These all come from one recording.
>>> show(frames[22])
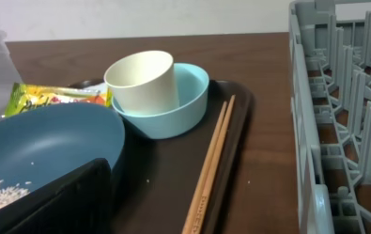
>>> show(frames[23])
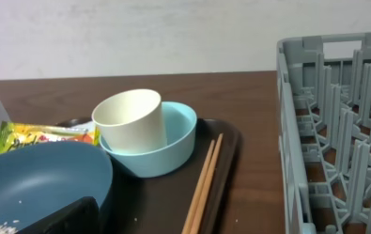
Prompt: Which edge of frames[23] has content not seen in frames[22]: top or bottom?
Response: Top

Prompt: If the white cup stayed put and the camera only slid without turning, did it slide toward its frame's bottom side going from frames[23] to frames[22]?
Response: Yes

